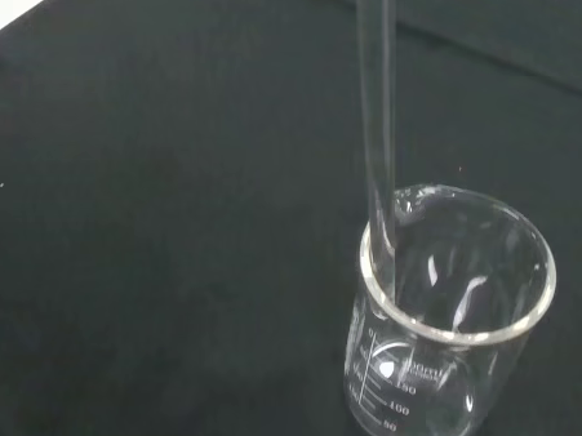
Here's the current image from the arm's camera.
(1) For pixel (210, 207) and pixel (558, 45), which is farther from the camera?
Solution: Pixel (558, 45).
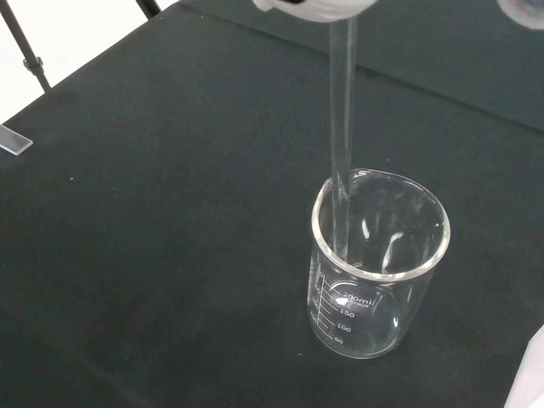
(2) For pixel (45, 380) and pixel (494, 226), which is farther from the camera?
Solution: Pixel (494, 226).
